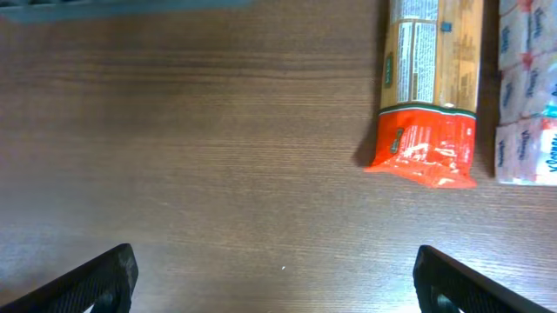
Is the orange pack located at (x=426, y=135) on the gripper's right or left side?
Going by the photo, right.
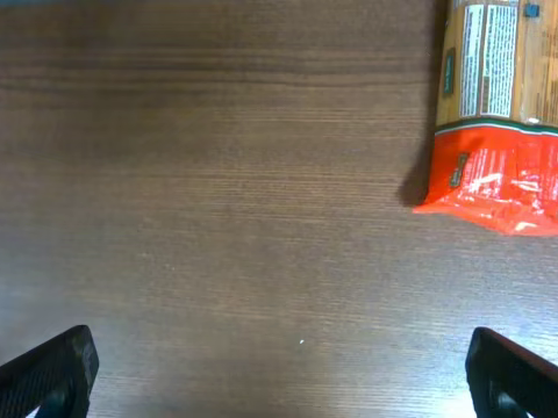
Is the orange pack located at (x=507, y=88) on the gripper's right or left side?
Going by the photo, right.
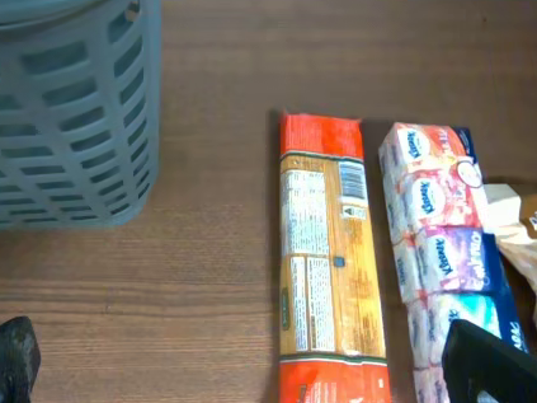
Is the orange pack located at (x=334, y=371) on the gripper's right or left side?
Going by the photo, right.
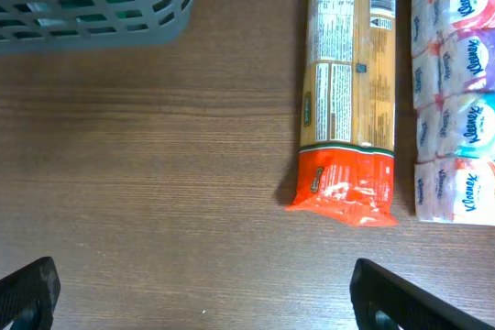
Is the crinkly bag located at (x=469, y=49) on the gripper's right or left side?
Going by the photo, right.
